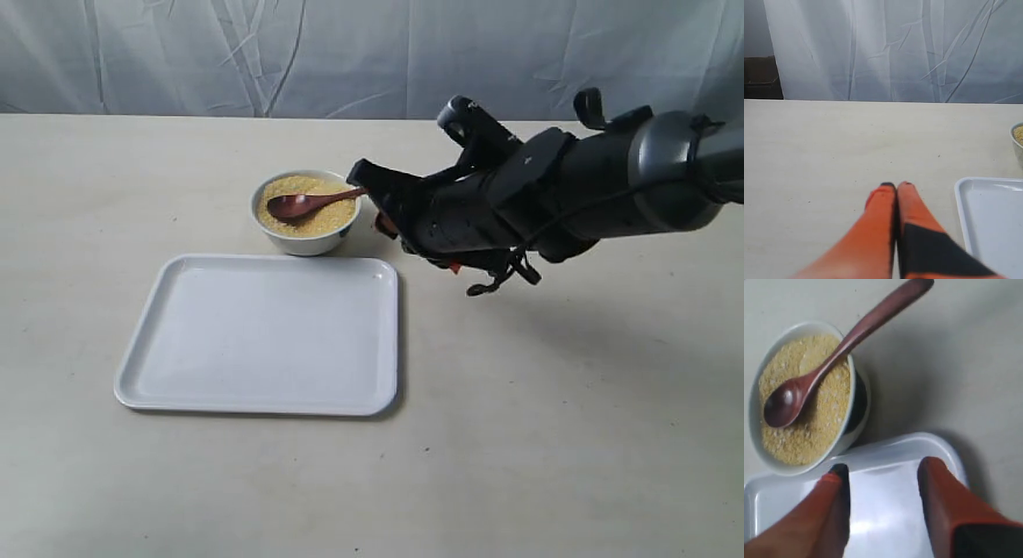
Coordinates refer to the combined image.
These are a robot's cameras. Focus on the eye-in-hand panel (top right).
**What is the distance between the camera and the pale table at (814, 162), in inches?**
19.8 inches from the camera.

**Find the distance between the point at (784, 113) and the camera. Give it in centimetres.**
I'd say 68.4 centimetres.

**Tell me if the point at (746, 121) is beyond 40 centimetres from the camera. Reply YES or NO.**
YES

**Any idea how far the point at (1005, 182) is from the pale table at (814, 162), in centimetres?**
It's about 31.3 centimetres.

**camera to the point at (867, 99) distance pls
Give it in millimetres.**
Somewhere near 859 millimetres.

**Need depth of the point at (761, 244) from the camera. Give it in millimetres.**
Roughly 363 millimetres from the viewpoint.

